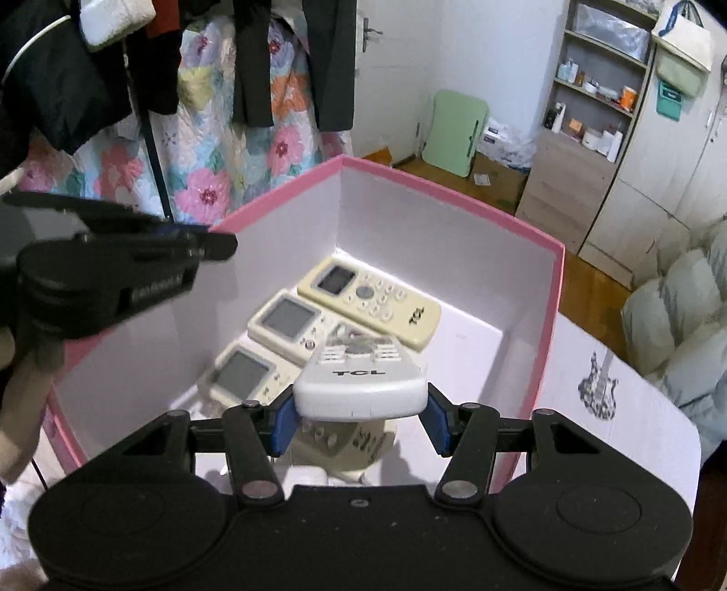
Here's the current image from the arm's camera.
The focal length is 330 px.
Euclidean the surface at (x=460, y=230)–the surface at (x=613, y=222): 1793 mm.
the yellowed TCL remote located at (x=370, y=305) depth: 289 mm.
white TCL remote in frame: YES.
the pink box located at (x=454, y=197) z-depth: 248 mm.
